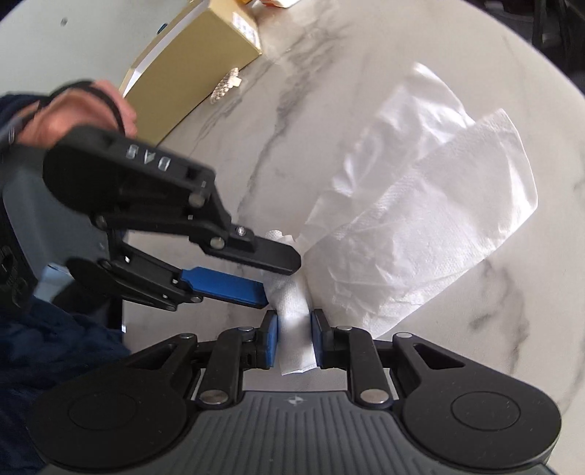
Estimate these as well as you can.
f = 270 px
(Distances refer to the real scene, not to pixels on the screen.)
The estimated distance from pixel <124, 149> to pixel <325, 82> is 23 cm.
The segment joining pixel <196, 47> and pixel <124, 223> has a length of 32 cm.
Relative to the camera, pixel <445, 414> sits at a depth of 4 cm.
Relative to the camera, pixel <196, 47> sits at a depth of 28 cm.
